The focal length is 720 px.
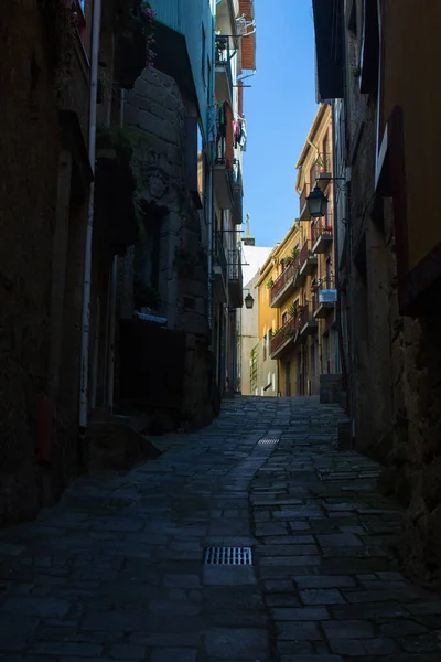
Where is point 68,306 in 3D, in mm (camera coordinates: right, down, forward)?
(-1540, -252, 7332)

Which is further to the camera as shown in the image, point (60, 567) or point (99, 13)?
point (99, 13)

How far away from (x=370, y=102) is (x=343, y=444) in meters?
4.37

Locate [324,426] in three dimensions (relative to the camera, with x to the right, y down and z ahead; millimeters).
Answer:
(1887, 1728, 13078)

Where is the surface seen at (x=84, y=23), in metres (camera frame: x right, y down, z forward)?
(-1.42, -3.20, 7.54)

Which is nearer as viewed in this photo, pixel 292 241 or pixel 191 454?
pixel 191 454

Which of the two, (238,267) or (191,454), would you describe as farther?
(238,267)

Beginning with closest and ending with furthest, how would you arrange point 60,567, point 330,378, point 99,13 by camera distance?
1. point 60,567
2. point 99,13
3. point 330,378

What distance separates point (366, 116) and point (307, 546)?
5567 mm

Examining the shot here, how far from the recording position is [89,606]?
3721mm

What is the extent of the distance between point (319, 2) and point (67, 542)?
1118cm

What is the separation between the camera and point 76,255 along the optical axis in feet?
24.6

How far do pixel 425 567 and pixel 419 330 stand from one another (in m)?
1.43

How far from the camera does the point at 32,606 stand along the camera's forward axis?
365cm

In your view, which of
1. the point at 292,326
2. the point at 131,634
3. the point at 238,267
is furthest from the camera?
the point at 292,326

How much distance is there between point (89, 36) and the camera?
8.02 meters

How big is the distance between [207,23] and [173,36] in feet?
16.1

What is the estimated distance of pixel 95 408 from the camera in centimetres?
822

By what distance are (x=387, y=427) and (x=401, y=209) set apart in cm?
427

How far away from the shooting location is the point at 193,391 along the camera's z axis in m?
13.1

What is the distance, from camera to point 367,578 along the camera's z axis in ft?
13.8

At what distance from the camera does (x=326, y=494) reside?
6359 millimetres

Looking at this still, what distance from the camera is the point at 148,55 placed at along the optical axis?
11.0 meters
